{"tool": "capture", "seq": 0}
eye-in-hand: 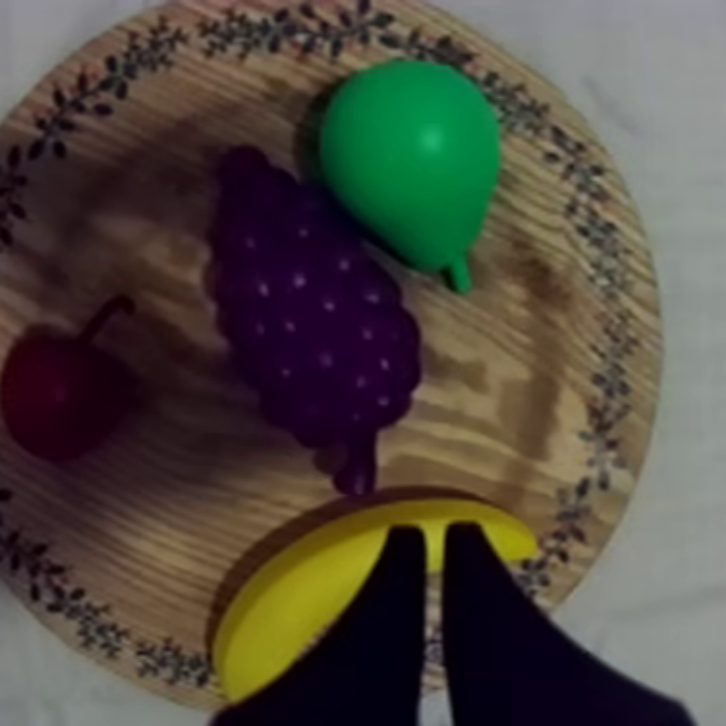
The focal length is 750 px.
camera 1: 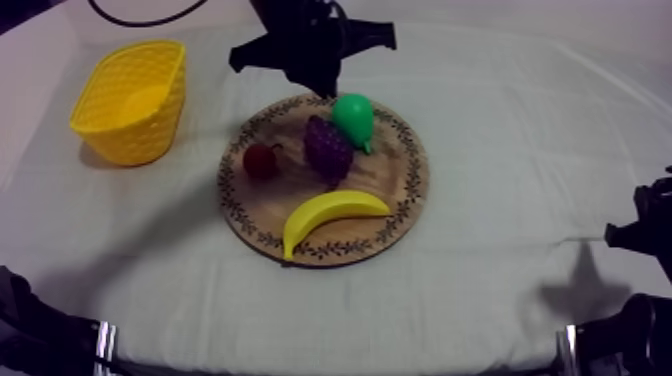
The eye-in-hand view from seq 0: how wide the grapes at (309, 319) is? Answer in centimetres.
6.5cm
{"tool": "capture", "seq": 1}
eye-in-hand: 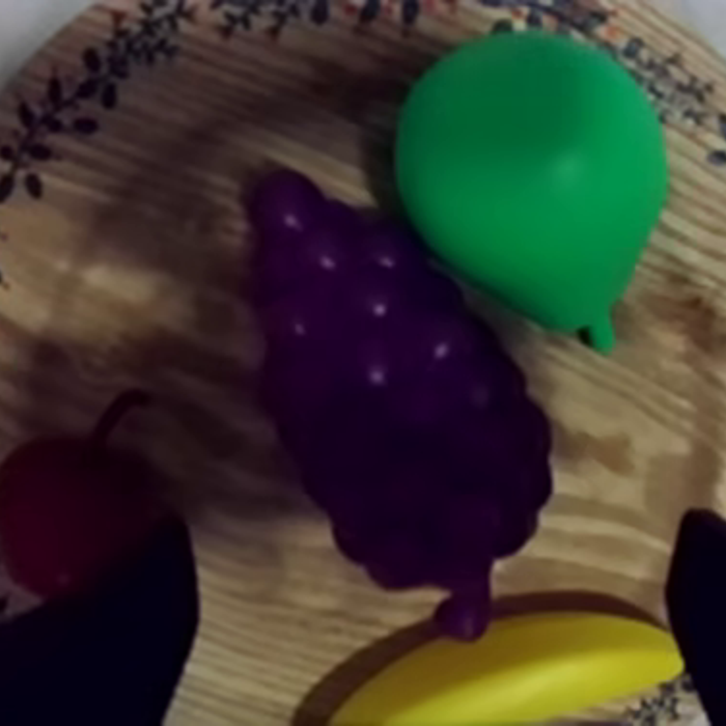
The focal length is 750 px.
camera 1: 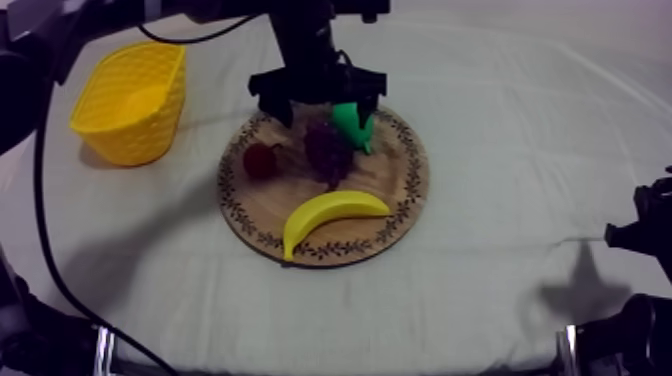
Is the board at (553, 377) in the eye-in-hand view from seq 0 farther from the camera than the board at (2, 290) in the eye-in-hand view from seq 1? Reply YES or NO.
YES
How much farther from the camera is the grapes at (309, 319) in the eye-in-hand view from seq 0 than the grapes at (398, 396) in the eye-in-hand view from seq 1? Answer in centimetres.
8.1cm
